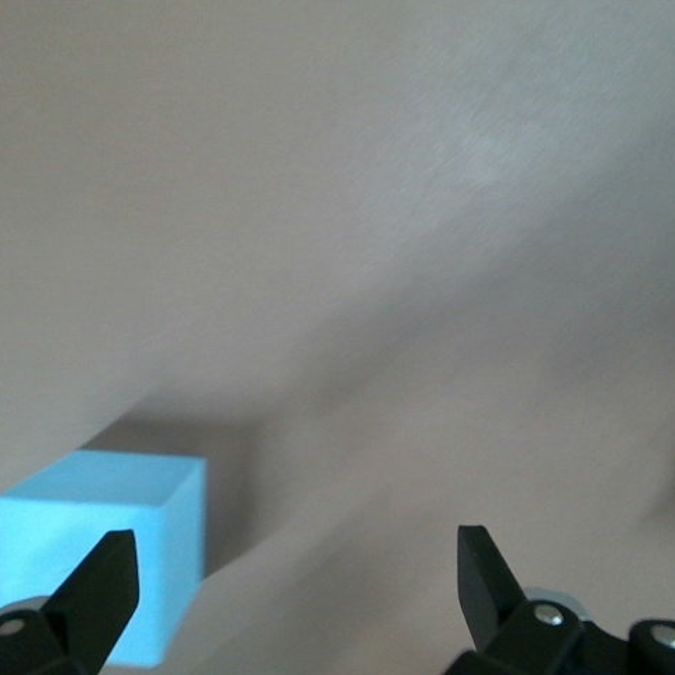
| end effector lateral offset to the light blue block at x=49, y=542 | left by 9 cm |
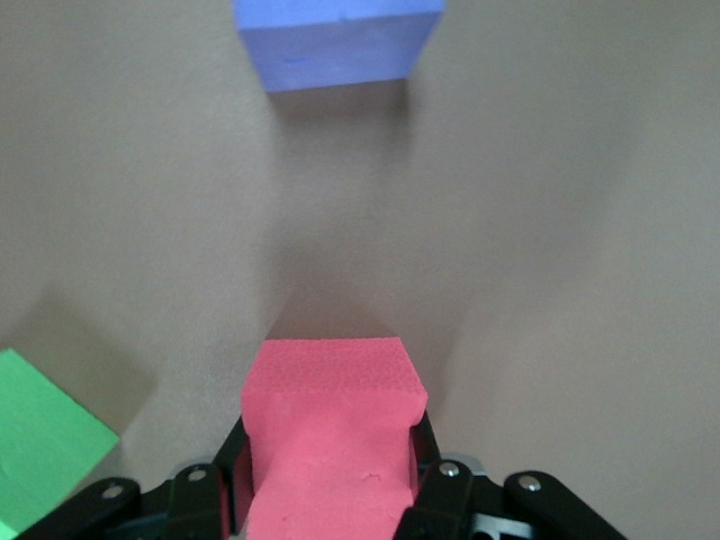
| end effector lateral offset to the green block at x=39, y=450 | left by 10 cm |
